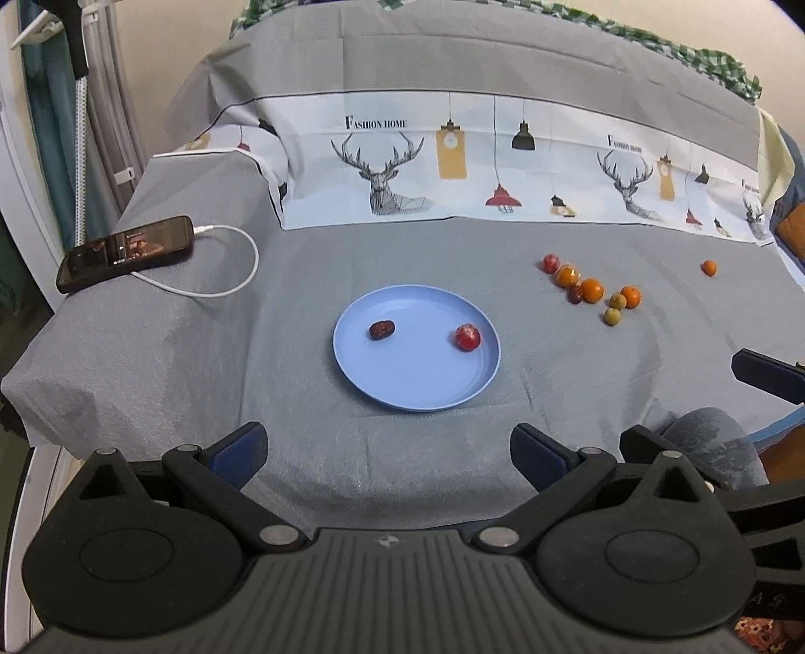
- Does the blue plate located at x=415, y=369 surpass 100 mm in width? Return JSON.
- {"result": true}
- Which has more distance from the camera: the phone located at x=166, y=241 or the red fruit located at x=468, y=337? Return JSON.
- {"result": "red fruit"}
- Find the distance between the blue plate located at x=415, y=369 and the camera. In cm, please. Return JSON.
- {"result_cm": 43.6}
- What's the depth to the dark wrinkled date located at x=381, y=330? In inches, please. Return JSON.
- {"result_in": 18.0}
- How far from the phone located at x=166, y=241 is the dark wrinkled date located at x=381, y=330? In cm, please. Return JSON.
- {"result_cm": 27.1}
